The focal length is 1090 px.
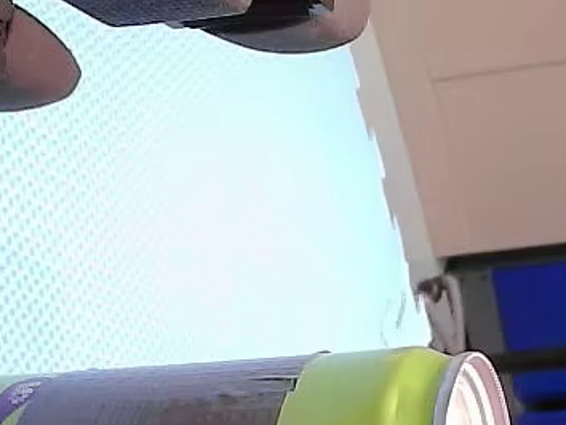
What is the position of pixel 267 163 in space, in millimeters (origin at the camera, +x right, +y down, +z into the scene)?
(-6, -21, 459)

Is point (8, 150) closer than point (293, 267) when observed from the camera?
Yes

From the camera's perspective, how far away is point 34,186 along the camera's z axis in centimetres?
30.5

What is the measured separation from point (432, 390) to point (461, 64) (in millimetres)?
2354

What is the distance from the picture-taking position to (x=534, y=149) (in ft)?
8.112

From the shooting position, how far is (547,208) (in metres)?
2.528

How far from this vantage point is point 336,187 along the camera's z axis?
531mm

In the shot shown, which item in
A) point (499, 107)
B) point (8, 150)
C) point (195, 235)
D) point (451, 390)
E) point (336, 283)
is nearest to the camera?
point (451, 390)

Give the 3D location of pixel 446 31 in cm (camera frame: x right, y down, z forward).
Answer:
(38.2, -41.6, 243.0)

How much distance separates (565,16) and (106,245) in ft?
7.045

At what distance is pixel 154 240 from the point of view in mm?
363

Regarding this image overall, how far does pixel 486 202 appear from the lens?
257.7cm

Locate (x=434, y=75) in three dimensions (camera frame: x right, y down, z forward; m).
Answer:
(0.356, -0.318, 2.487)

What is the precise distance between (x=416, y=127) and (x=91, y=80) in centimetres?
225.2

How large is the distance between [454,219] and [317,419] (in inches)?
98.75

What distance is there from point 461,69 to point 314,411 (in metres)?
2.363

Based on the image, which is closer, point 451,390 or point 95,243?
point 451,390

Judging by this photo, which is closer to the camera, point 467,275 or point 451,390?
point 451,390

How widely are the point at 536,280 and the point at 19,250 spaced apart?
7.973 feet

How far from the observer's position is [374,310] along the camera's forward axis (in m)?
0.561

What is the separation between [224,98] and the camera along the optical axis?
1.406 feet

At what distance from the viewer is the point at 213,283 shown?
0.399 meters

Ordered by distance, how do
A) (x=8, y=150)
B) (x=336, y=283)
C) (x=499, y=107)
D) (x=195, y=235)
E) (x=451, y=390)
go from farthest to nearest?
(x=499, y=107) > (x=336, y=283) > (x=195, y=235) > (x=8, y=150) > (x=451, y=390)
